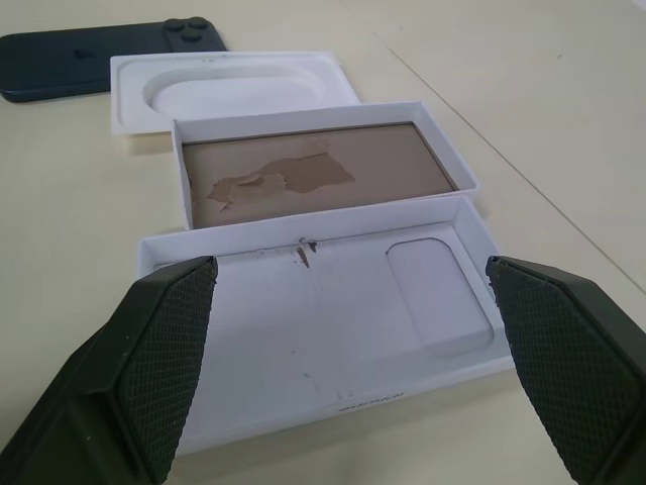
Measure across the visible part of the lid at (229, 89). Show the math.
Actual size ≈ 17.3 cm
Opposite edges: (112, 96), (348, 82)
Size in pixels = √((348 - 112)² + (96 - 82)²) = 236 px
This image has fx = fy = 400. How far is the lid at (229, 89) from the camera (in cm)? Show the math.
Distance = focal length × actual size / size in pixels = 400 × 17.3 / 236 = 29.3 cm
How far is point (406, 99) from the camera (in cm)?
31.1
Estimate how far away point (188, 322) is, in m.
0.080
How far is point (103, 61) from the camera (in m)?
0.299
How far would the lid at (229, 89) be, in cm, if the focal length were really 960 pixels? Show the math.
Distance = focal length × actual size / size in pixels = 960 × 17.3 / 236 = 70.4 cm
